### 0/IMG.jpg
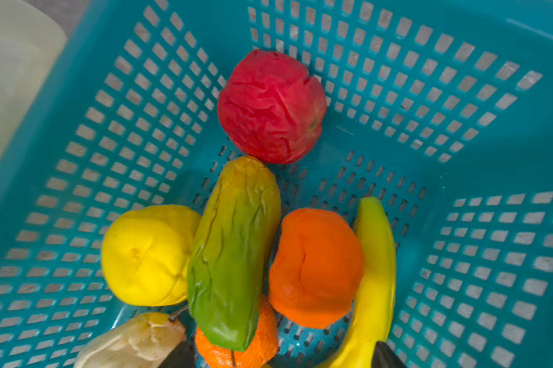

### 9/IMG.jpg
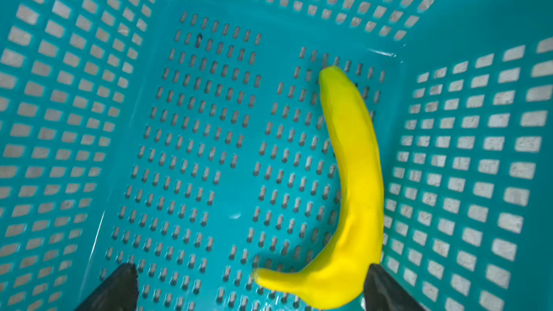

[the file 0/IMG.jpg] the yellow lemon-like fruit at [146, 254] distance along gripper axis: 2.6 inches
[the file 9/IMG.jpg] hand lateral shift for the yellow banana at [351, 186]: 2.5 inches right
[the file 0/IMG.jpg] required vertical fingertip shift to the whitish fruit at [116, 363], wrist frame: 2.5 inches down
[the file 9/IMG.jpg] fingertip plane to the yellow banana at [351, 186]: 2.8 inches
